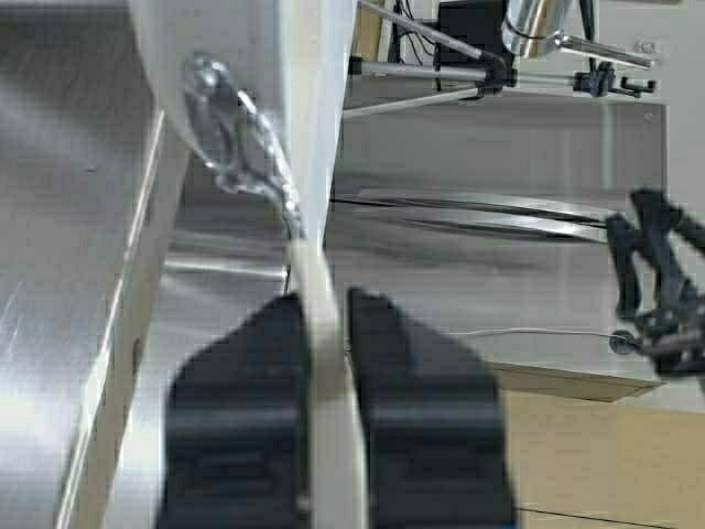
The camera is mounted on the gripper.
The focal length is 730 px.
Question: Can you tell me which is farther away, the surface at (x=151, y=115) or the surface at (x=2, y=468)? Reply in plain English.
Answer: Out of the surface at (x=151, y=115) and the surface at (x=2, y=468), the one further from the camera is the surface at (x=151, y=115).

Question: How far does the camera sit from the surface at (x=52, y=155)? Reply in plain English.
Answer: From where the picture was taken, the surface at (x=52, y=155) is about 356 mm away.

Question: Can you tell how far the surface at (x=160, y=154) is from the camera? Reply in plain English.
Answer: The distance between the lens and the surface at (x=160, y=154) is 356 mm.

Question: What's the distance to the surface at (x=65, y=476) from the camera position? Reply in plain English.
Answer: The estimated depth of the surface at (x=65, y=476) from the camera is 311 mm.

Question: please estimate depth for the surface at (x=123, y=164)
Reply in plain English.
Answer: The range from the camera to the surface at (x=123, y=164) is 354 mm.

